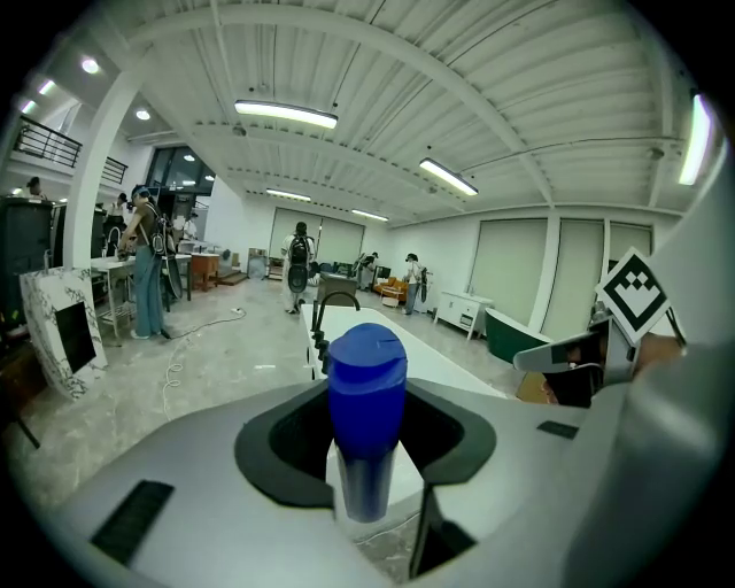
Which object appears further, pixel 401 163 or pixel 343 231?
pixel 343 231

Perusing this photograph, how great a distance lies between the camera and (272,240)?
16.236ft

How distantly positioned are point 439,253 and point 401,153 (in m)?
2.881

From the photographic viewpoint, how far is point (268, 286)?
4.482 m

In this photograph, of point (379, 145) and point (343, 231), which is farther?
point (343, 231)

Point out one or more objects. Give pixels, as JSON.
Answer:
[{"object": "blue bottle", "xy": [369, 395]}]

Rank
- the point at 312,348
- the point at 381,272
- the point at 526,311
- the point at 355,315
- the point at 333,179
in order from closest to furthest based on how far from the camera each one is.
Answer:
the point at 312,348
the point at 355,315
the point at 526,311
the point at 333,179
the point at 381,272

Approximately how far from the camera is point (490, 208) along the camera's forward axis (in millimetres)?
2937

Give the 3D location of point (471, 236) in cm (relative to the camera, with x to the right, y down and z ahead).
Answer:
(254.7, -144.6, 365.8)

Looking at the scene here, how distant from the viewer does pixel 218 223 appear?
14.230ft

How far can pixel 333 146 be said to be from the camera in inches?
88.56

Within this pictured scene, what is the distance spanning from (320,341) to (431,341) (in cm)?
241.8

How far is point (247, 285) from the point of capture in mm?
4119

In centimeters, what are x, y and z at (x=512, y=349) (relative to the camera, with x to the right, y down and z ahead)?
(228.7, 83.3, 214.8)

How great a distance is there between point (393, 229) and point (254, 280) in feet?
16.595

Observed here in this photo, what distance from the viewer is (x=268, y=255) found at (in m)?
5.117

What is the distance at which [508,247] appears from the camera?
2912 mm

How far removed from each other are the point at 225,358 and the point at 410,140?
11.444 ft
